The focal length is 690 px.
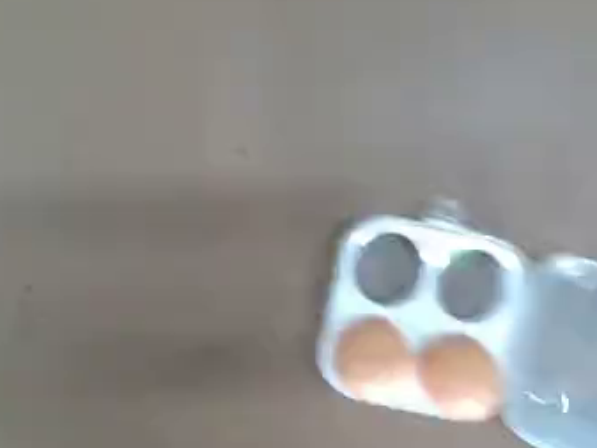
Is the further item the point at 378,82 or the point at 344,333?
the point at 378,82

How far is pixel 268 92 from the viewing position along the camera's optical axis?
0.39 m

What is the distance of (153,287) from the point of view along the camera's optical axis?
40.4 cm

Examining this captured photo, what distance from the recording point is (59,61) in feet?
1.31

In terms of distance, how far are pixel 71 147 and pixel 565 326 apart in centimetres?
29.5

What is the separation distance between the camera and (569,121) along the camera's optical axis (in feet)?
1.25

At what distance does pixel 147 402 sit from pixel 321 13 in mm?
247

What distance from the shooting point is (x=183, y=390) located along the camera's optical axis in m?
0.41

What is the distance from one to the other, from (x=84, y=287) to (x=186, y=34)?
157 millimetres

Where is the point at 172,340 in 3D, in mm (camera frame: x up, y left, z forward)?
(-70, 74, 405)

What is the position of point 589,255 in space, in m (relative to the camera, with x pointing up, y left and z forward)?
(-0.018, -0.167, 0.388)

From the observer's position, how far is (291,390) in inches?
15.79

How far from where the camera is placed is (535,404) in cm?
36.5

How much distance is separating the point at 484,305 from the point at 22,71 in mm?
291

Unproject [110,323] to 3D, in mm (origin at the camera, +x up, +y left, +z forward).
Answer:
(-59, 111, 407)

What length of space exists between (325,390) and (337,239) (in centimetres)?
8.9

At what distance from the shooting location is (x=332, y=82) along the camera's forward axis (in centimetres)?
39.0

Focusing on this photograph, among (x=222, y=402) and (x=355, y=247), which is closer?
(x=355, y=247)

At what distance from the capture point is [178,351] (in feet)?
1.33

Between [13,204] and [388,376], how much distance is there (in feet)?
0.78
